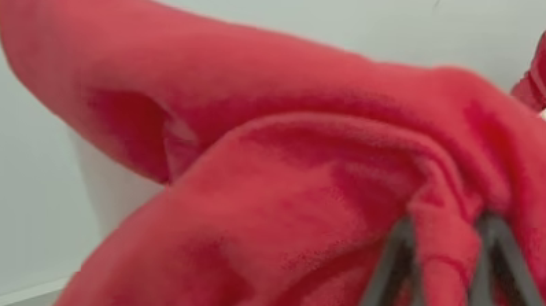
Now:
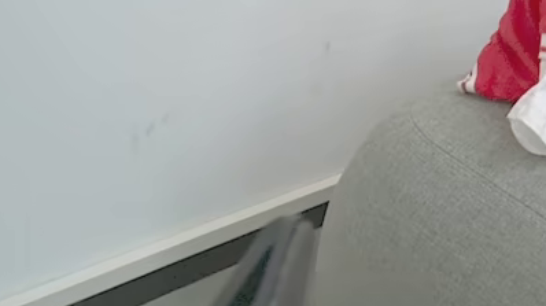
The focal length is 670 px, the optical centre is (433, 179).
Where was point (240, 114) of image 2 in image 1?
hidden
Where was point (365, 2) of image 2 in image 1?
[441, 36]
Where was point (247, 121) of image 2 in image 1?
hidden
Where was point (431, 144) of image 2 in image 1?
hidden
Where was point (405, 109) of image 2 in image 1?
hidden
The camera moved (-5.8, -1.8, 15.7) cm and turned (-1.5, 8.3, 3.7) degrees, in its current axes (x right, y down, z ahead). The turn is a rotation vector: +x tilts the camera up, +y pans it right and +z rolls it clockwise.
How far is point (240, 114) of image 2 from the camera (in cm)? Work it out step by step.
Match in image 1: hidden, so can't triangulate
Estimated depth ≈ 68.3 cm
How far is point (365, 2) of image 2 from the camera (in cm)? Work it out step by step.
Match in image 1: (441, 36)
Lens distortion: small
With the camera's turn undone = (441, 36) rotated by (1.5, -8.3, -3.7) degrees = (333, 19)
Parallax in x = 333 - 365 = -32 px
Pixels from centre = 333 - 433 = -100 px
Depth = (focal length * move right - pixels from centre * move ahead) / parallax = (670 * (-5.8) - (-100) * 15.7) / (-32) = (-3886 - (-1570)) / (-32) = -2316 / (-32) = 72.4 cm
